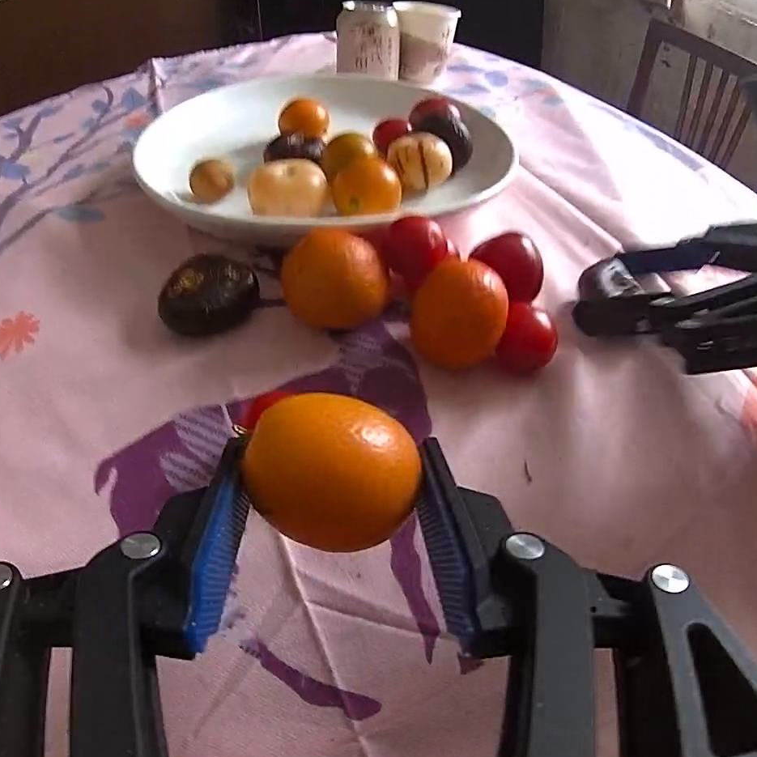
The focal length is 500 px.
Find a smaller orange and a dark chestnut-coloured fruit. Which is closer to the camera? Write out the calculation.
Smaller orange: at (461, 303), depth ≈ 18.9 cm
Dark chestnut-coloured fruit: at (209, 295), depth ≈ 21.6 cm
Compare the depths: 18.9 < 21.6
Answer: smaller orange
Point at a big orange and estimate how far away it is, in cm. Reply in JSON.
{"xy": [330, 467], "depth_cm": 9.8}
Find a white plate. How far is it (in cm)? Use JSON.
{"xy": [227, 123], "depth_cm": 36.4}
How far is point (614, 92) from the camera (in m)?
1.269
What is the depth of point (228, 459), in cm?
10.6
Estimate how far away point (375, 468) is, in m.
0.100
